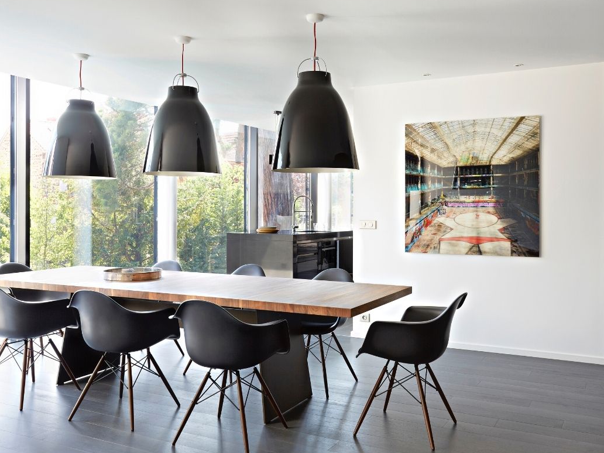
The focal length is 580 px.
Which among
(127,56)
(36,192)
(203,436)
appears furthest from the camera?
(36,192)

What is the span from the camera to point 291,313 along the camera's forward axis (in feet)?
11.9

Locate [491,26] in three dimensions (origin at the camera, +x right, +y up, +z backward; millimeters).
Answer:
(1227, 1300, -3706)

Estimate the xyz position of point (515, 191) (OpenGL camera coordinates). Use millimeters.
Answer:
(1868, 304, -4985)

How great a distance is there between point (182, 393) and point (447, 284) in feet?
8.49

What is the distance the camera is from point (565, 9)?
3379 millimetres

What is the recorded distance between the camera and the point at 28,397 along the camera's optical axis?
3969mm

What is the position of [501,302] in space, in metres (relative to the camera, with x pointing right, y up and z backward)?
(1.77, -0.67, -5.07)

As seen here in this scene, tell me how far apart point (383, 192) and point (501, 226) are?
116cm

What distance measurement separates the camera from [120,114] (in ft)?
21.2

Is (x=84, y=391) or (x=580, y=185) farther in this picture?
(x=580, y=185)

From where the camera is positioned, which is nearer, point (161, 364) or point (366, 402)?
point (366, 402)

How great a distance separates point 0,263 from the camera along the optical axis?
5.39 m

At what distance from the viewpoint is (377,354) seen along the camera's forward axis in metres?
3.22

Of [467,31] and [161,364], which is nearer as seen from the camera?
[467,31]

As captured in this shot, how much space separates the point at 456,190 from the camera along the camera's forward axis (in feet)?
17.2

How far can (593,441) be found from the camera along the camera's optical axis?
3068 millimetres

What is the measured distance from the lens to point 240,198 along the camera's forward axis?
8.21m

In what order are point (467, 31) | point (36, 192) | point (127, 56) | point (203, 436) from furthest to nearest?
point (36, 192), point (127, 56), point (467, 31), point (203, 436)

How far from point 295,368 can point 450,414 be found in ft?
3.31

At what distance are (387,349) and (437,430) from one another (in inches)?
22.9

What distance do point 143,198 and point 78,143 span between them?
2.35 m

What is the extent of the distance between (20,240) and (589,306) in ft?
16.8
